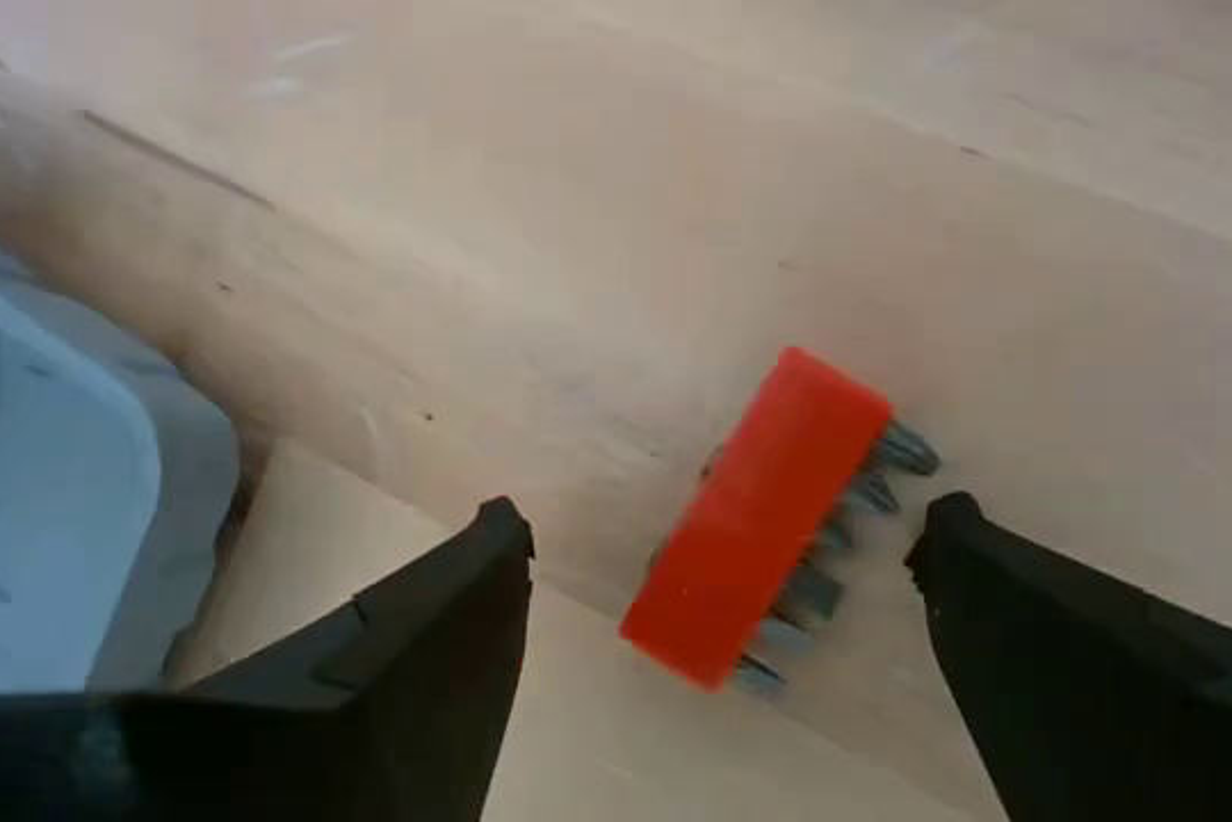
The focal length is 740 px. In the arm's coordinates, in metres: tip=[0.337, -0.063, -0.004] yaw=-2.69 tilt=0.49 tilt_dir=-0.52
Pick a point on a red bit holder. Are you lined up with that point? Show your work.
Red bit holder: pixel (765, 544)
Going straight down, the gripper lands at: (735, 540)
Gap right in the picture ≈ 0.006 m
Gap up in the picture ≈ 0.001 m
Picture right, in the arm's axes = (cos(yaw), sin(yaw)) = (cos(-2.69), sin(-2.69)) = (-0.900, -0.436)
Picture up, in the arm's axes = (-sin(yaw), cos(yaw)) = (0.436, -0.900)
Move = gap right × picture right + gap up × picture up = 0.006 × (-0.900, -0.436) + 0.001 × (0.436, -0.900) = (-0.005, -0.004) m
Goal = tip + move = (0.337, -0.063) + (-0.005, -0.004) = (0.332, -0.067) m
Distance to move = √((-0.005)² + (-0.004)²) = 0.006 m
Lined up (within 0.02 m)? 0.006 < 0.02, so yes
